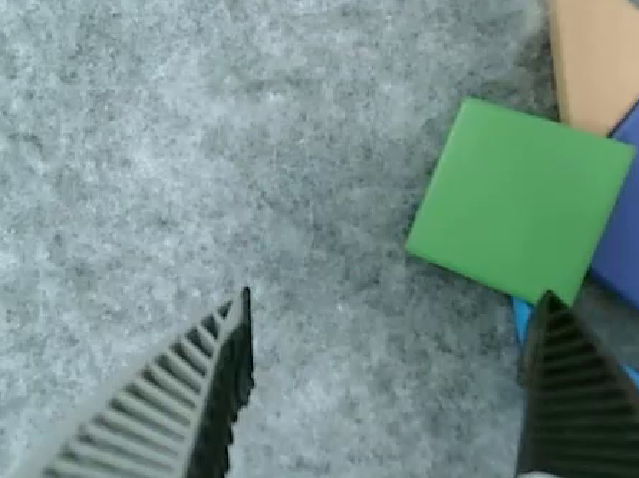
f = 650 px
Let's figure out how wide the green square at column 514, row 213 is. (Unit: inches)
The green square at column 514, row 213: about 1.4 in.

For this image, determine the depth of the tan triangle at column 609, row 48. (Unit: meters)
The tan triangle at column 609, row 48 sits about 0.135 m away.

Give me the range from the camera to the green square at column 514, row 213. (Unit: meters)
The depth is 0.130 m.

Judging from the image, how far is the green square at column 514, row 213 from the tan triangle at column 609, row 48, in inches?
Roughly 1.6 in.

